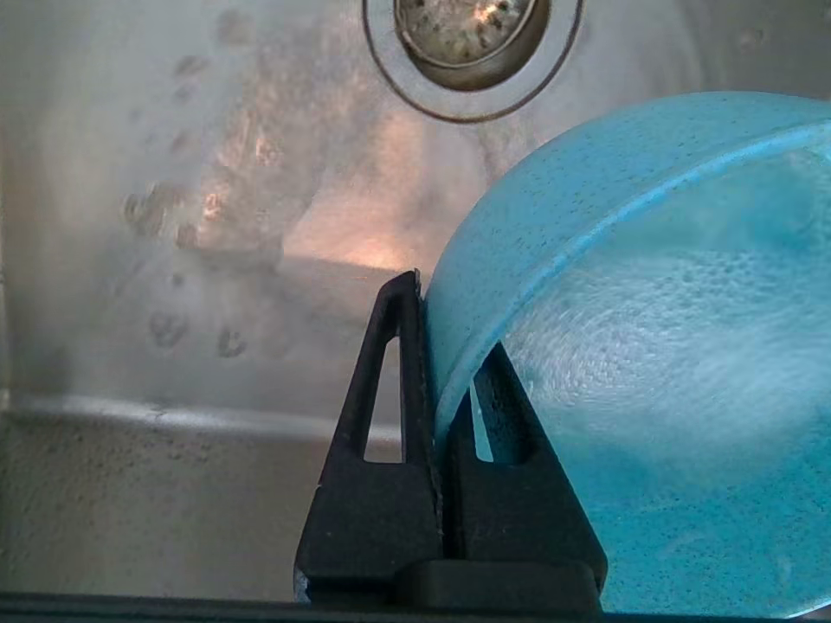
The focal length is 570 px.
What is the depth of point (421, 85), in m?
0.313
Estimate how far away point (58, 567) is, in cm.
25.7
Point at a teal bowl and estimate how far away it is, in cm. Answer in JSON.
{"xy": [742, 455], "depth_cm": 17.2}
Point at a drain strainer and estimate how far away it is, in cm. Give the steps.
Location: (468, 54)
Endpoints: (376, 61), (561, 61)
Size in the image = 561 - 376 = 185 px
Physical size ≈ 10.6 cm
Distance from the camera = focal length × physical size / size in the image = 570 × 10.6 / 185 = 32.7 cm
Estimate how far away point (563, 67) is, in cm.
31.9
